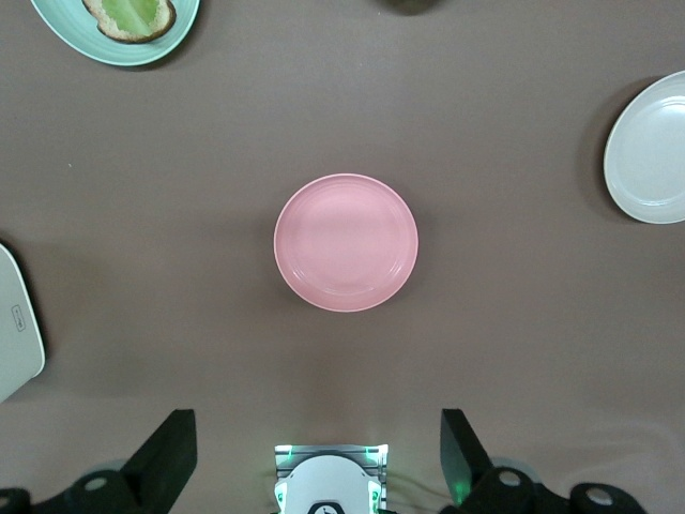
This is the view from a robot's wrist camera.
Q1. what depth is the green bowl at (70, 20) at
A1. Its depth is about 48.4 centimeters.

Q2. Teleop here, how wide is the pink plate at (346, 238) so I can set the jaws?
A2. Looks like 19.7 centimeters.

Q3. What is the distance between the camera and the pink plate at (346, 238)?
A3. Somewhere near 58.9 centimeters.

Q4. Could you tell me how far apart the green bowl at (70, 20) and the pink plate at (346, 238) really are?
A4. The distance is about 42.3 centimeters.

